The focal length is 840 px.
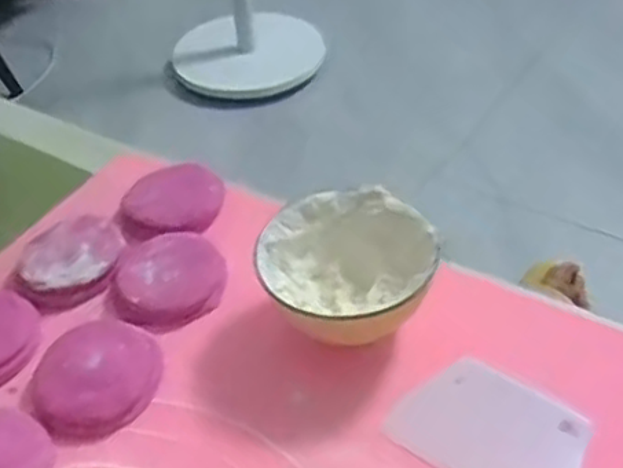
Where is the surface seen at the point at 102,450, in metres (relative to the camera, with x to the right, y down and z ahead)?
(-0.124, 0.129, 0.508)

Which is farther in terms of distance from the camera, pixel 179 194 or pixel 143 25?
pixel 143 25

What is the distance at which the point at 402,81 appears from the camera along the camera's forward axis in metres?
1.54

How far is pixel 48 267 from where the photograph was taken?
607 millimetres

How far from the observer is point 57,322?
0.59 meters

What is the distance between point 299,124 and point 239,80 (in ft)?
0.46

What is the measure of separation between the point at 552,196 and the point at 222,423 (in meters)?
1.31

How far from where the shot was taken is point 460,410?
0.52 metres

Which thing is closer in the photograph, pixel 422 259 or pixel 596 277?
pixel 422 259

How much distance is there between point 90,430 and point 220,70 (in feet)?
3.84

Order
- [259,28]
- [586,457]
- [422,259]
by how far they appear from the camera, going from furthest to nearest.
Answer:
[259,28] → [422,259] → [586,457]

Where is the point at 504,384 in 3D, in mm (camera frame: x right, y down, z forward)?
(120, 94, 522)

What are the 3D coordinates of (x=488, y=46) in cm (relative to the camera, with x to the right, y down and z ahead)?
(36.4, -38.6, 171.8)

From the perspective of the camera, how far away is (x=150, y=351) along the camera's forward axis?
0.55 meters

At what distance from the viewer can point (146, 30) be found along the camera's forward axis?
71.83 inches

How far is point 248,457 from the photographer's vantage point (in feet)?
1.66

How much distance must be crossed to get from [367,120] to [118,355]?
3.522 ft

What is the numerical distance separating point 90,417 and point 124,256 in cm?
14.2

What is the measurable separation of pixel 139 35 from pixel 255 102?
1.205ft

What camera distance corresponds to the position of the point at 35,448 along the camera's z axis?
50.7cm

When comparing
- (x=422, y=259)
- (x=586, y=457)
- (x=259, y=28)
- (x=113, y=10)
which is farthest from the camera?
(x=113, y=10)

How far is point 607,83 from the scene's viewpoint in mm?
1666
